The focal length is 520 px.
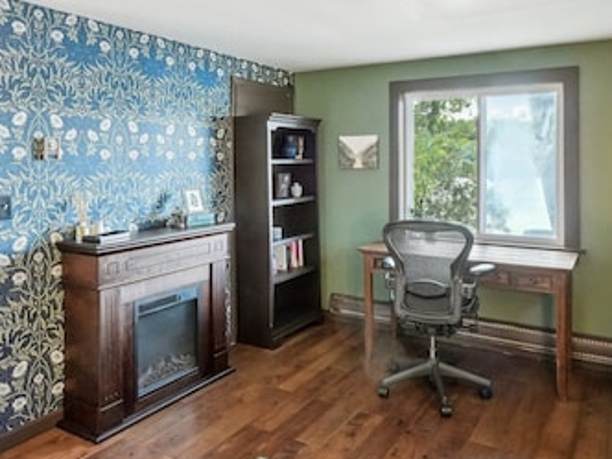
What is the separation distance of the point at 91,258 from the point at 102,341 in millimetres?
451

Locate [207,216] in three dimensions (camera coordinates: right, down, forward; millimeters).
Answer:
(-686, -105, 3608)

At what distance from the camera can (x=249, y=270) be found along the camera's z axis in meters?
4.21

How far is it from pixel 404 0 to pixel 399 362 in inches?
97.9

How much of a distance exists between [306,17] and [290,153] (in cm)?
173

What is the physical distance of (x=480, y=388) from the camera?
3.42 meters

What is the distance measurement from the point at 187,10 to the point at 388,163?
227cm

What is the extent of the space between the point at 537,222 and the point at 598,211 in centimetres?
42

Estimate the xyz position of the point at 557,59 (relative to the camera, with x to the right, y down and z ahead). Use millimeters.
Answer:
(1826, -1244, 3697)

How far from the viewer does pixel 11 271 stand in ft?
8.84

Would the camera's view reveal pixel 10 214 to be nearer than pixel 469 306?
Yes

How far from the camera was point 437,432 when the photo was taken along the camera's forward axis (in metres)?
2.96

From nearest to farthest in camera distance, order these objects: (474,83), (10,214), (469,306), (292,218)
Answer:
(10,214) → (469,306) → (474,83) → (292,218)

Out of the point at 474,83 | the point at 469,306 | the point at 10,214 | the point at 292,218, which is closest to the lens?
the point at 10,214

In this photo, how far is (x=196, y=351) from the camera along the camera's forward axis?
354cm

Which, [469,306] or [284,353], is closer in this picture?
[469,306]

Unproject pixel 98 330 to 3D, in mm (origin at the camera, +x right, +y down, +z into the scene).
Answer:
(-1106, 524, 2831)

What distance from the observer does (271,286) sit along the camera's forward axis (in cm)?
418

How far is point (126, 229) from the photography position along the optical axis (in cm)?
331

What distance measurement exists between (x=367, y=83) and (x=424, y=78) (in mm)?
515

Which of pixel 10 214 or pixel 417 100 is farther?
pixel 417 100

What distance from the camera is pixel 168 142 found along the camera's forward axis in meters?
3.58

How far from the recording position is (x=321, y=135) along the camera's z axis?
15.6ft
